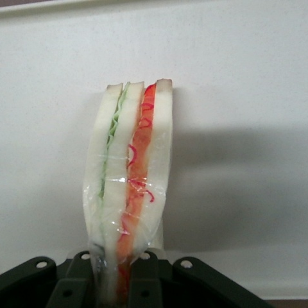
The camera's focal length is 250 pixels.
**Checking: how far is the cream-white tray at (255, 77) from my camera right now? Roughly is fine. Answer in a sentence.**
The cream-white tray at (255, 77) is at a depth of 20 centimeters.

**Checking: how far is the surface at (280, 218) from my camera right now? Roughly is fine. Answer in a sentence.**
The surface at (280, 218) is at a depth of 22 centimeters.

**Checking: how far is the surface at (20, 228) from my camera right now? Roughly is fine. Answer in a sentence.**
The surface at (20, 228) is at a depth of 24 centimeters.

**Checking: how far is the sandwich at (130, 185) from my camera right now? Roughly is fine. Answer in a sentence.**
The sandwich at (130, 185) is at a depth of 12 centimeters.

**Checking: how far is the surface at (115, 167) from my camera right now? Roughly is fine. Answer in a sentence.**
The surface at (115, 167) is at a depth of 13 centimeters.

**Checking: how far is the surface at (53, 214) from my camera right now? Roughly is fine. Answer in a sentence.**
The surface at (53, 214) is at a depth of 23 centimeters.

